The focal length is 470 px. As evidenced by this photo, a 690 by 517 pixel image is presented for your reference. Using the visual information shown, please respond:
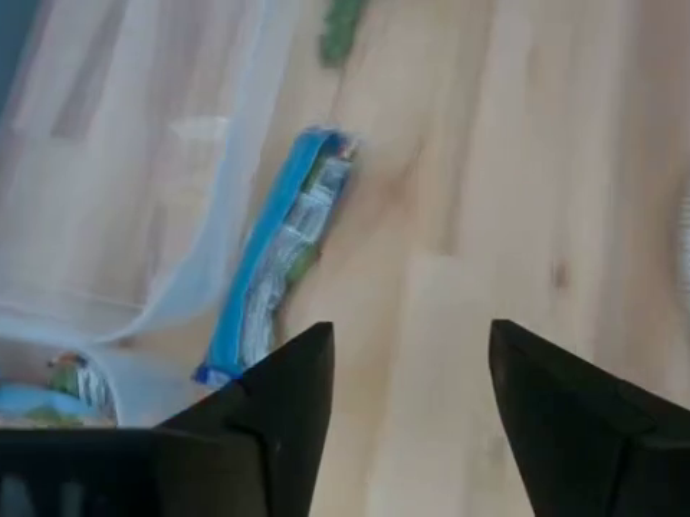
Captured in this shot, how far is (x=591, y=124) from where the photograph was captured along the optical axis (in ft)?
0.781

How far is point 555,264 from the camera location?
22.8cm

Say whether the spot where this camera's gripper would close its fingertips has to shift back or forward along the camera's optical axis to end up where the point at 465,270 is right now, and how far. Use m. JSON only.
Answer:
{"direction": "forward", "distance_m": 0.122}

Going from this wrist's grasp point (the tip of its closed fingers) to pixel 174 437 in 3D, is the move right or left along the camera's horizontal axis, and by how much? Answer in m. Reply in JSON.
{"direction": "left", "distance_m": 0.031}

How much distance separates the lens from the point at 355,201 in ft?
0.784

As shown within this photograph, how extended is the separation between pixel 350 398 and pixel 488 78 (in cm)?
18.2

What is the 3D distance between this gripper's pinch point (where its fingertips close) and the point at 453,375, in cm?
12.6

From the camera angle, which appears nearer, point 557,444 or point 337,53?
point 557,444

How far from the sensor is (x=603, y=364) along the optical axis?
0.219 m

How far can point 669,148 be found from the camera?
0.765ft

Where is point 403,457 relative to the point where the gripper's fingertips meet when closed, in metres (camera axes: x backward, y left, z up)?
(-0.110, -0.011, -0.075)

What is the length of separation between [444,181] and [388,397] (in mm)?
112

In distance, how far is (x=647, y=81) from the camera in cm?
24.0

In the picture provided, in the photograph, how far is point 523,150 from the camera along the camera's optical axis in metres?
0.238

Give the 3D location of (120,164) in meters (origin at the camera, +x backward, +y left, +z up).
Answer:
(-0.249, 0.117, 0.049)

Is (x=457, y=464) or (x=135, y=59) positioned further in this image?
(x=135, y=59)

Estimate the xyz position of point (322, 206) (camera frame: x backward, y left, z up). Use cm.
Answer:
(-22.9, 1.1, 2.6)

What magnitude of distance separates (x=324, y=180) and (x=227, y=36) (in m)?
0.102

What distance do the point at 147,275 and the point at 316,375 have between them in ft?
0.587

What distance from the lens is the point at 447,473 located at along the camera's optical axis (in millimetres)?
217

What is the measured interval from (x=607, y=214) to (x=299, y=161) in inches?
6.24

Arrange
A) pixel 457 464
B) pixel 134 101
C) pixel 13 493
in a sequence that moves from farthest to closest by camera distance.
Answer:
pixel 134 101
pixel 457 464
pixel 13 493

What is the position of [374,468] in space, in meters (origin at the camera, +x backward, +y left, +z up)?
(-0.218, -0.014, -0.100)

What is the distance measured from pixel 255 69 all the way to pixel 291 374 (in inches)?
8.56

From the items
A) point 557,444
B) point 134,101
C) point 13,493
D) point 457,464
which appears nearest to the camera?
point 13,493

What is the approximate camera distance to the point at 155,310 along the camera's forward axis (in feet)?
0.772

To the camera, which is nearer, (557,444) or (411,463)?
(557,444)
